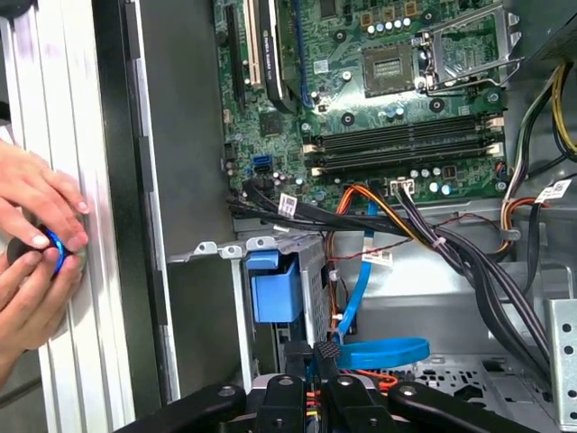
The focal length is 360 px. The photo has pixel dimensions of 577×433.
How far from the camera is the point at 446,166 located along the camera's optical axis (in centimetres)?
29.3

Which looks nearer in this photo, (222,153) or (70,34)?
(222,153)

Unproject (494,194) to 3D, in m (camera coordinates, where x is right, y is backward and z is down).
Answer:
(0.170, -0.291, -0.021)

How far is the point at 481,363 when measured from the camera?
0.309m

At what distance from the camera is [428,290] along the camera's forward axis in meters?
0.324

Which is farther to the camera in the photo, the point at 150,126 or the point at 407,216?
the point at 407,216

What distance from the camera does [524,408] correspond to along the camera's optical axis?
243mm

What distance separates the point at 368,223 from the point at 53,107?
40.1cm

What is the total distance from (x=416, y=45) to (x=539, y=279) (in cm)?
20.7

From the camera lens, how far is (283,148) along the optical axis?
335mm

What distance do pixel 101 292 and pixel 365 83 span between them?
370 millimetres

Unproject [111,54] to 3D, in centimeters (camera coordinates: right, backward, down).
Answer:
(-9.7, -19.7, -9.2)

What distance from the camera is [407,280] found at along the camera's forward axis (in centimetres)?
32.9

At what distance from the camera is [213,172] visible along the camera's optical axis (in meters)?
0.310

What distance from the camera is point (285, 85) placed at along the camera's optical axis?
0.274m

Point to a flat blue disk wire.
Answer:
[383, 352]

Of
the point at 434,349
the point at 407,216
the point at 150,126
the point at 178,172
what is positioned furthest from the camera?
the point at 434,349

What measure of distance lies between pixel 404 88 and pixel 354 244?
140 mm
